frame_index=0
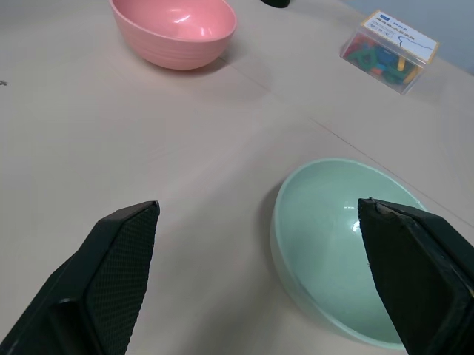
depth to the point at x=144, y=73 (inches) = 12.5
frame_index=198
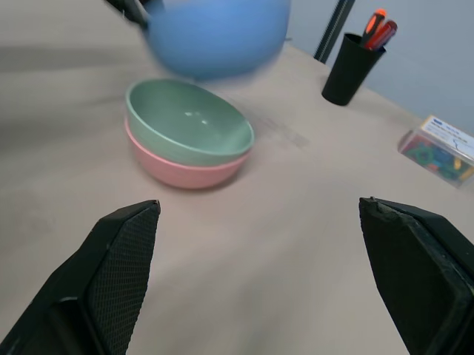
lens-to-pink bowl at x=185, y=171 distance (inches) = 10.7
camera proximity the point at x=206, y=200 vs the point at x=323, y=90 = point at x=206, y=200
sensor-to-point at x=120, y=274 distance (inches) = 2.7
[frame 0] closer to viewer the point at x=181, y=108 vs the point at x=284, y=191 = point at x=284, y=191
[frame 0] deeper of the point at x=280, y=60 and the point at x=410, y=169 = point at x=280, y=60
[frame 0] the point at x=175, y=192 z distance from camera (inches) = 9.5
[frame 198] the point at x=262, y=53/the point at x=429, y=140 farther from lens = point at x=429, y=140
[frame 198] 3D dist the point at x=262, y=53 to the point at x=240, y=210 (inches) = 6.2
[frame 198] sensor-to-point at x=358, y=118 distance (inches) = 22.7
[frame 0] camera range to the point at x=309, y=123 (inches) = 13.5
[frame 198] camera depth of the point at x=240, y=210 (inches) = 12.3
